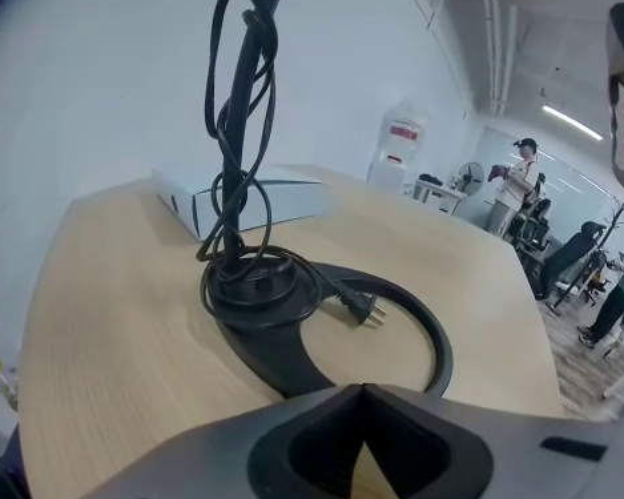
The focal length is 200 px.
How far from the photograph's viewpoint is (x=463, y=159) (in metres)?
3.374

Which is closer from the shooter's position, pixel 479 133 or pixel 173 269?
pixel 173 269

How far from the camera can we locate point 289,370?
0.361ft

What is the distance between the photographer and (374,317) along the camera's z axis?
0.164m

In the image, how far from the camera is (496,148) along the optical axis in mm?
2859

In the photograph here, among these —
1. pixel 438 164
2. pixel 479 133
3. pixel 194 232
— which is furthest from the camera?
pixel 479 133

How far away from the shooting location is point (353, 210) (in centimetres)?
45.0

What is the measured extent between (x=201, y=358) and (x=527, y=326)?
1.248ft

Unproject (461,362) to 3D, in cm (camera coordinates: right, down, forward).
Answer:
(12.9, 9.9, 12.6)

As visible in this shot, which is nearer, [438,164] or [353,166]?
[353,166]

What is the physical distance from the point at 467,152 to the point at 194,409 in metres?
5.051

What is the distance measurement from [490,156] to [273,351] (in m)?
5.044

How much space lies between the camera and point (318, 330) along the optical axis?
0.154 meters

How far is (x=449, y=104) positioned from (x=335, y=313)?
10.025ft

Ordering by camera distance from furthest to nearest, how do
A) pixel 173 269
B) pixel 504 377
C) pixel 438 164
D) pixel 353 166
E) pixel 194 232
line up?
pixel 438 164 → pixel 353 166 → pixel 194 232 → pixel 173 269 → pixel 504 377

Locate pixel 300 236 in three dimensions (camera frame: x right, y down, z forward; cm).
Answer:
(-1.8, -2.0, 29.9)

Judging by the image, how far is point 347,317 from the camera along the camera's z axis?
0.169 meters

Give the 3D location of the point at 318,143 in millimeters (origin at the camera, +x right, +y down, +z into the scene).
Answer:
(18, -566, 1034)

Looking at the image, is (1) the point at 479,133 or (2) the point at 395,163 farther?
(1) the point at 479,133

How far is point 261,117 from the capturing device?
2.510ft

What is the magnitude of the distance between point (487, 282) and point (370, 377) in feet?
0.958

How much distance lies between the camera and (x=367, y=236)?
0.335 metres

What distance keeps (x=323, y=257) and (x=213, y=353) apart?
0.166 metres
